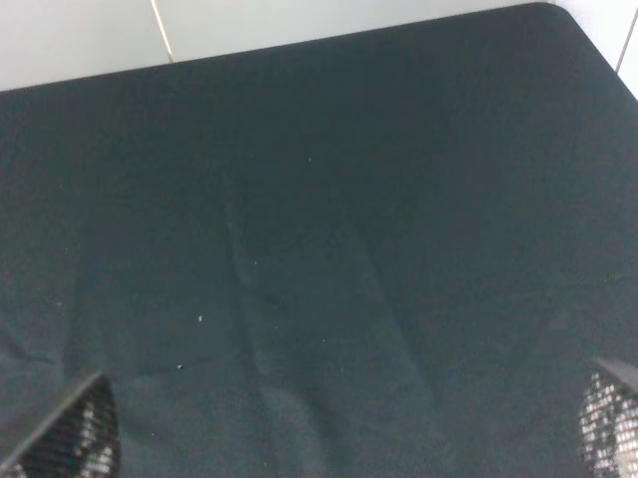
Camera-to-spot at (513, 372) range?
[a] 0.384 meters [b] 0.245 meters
a
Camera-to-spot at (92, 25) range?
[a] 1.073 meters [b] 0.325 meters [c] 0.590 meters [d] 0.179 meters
c
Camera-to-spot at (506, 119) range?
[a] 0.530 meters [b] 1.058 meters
a
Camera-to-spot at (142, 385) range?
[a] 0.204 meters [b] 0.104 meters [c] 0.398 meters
c
